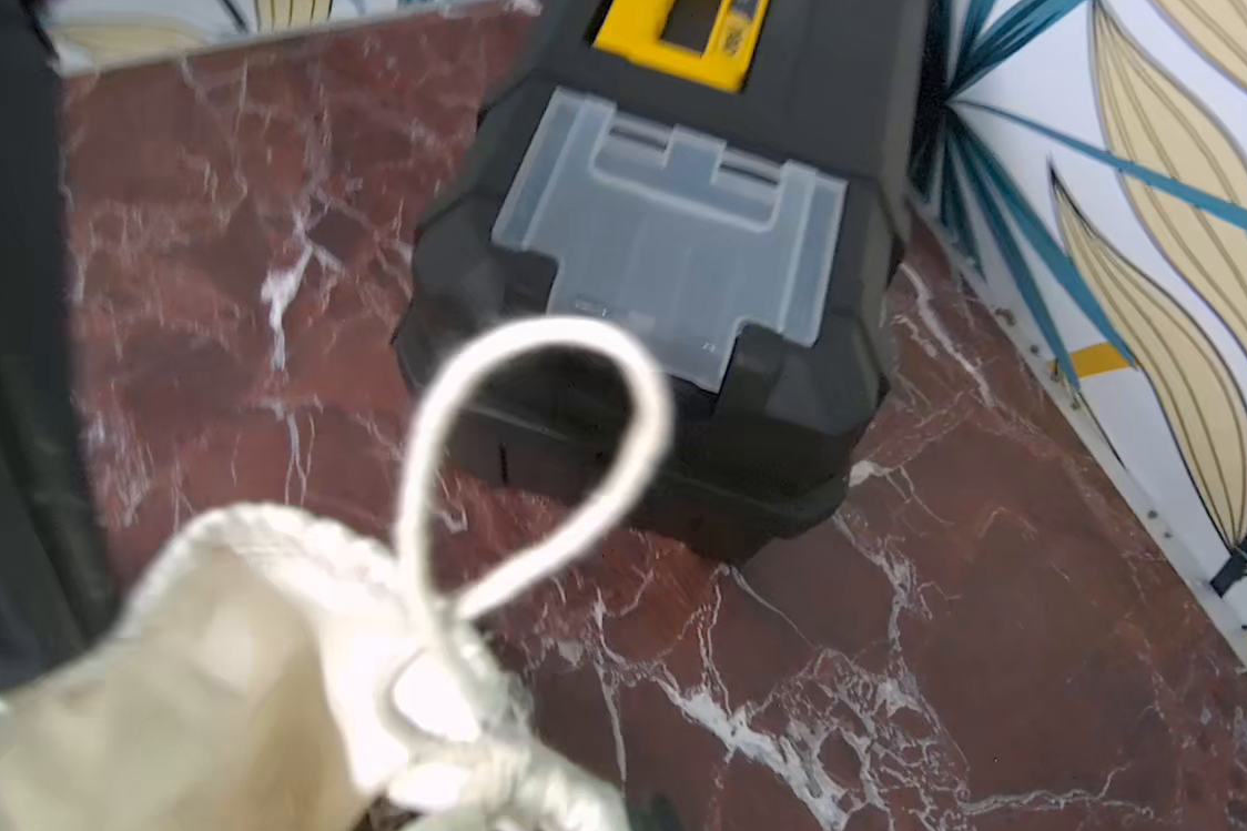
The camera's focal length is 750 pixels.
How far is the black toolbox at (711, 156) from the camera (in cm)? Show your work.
Actual size ~ 18.5 cm
Edges: (523, 54), (900, 258)
Apparent size = sqrt((900 - 523)**2 + (258 - 54)**2) = 429 px
Distance from the camera = focal length * actual size / apparent size = 750 * 18.5 / 429 = 32.3 cm
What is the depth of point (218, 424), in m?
0.431
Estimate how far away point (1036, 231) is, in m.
0.521
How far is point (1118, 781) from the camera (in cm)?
40.0
